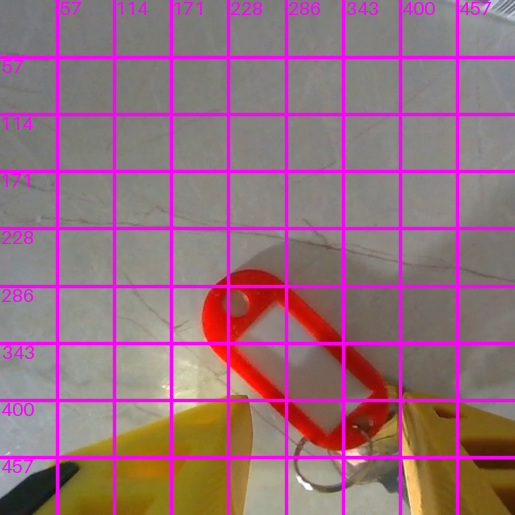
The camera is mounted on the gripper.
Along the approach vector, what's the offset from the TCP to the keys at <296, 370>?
0.8 cm
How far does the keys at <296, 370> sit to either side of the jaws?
0.6 cm to the left
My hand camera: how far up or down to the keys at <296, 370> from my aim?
0.7 cm up
